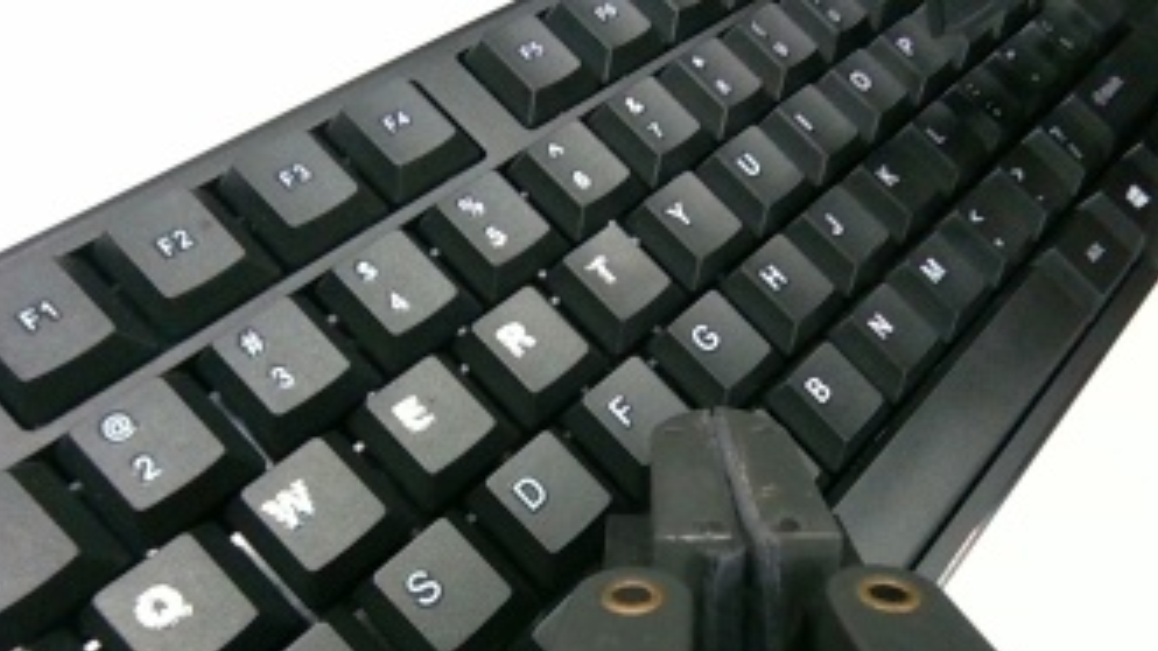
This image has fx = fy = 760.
Width-wise, the keys comes in at 16 mm.
